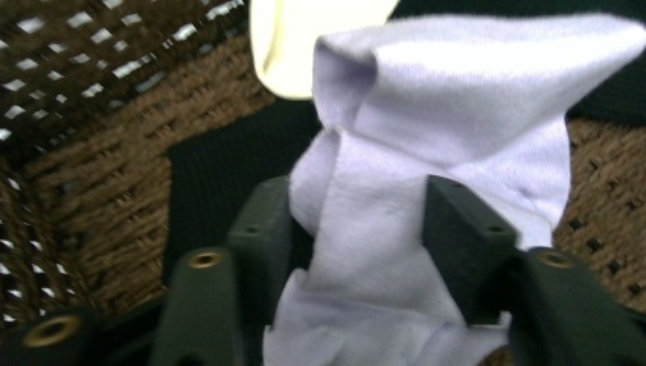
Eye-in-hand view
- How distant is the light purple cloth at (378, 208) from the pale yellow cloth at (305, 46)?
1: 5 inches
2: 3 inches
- 2
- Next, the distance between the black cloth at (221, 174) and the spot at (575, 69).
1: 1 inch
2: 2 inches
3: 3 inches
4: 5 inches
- 4
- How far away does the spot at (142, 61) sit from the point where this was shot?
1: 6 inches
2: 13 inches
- 1
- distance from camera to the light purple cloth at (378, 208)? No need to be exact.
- 3 inches
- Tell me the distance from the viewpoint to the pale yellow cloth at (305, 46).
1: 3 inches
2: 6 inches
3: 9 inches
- 2
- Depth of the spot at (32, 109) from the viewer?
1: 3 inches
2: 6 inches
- 2
